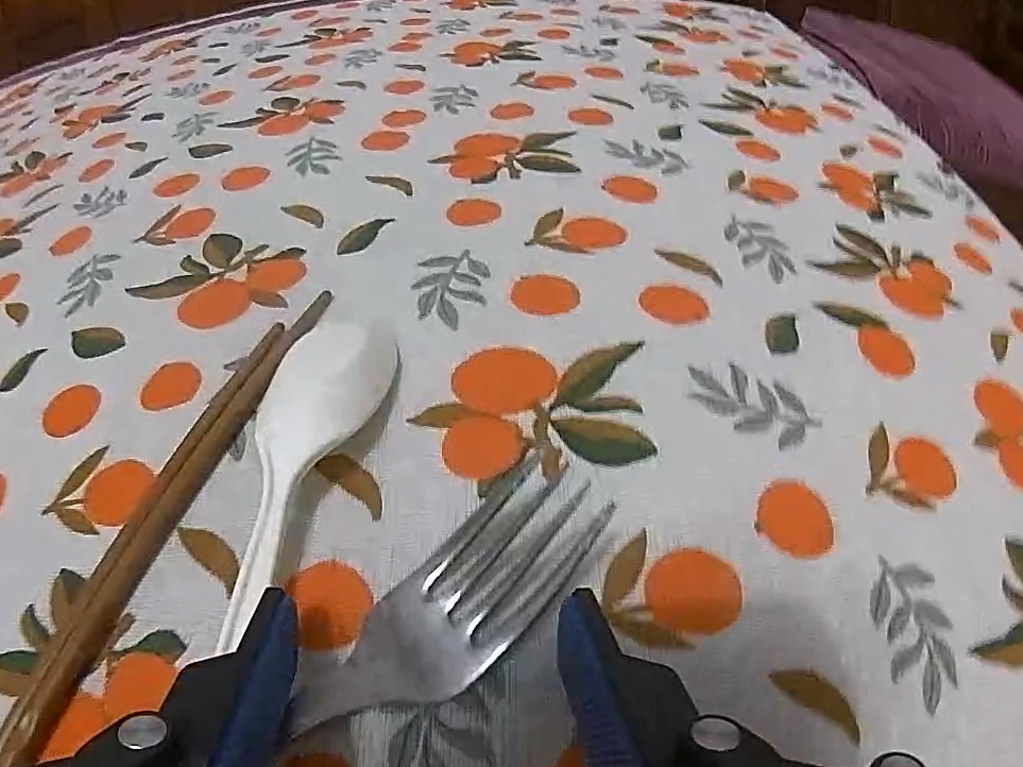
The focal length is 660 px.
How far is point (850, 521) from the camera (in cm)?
13.4
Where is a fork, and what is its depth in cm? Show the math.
Location: (463, 609)
Opposite edges: (408, 576), (495, 661)
Span in the image = sqrt((495 - 408)^2 + (661 - 576)^2) = 122 px
Physical span ≈ 2.6 cm
Distance from the camera = focal length * physical span / span in the image = 660 * 2.6 / 122 = 14.1 cm
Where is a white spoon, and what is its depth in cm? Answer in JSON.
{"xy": [334, 378], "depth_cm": 16.2}
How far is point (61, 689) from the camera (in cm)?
12.5
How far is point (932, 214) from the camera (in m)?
0.215
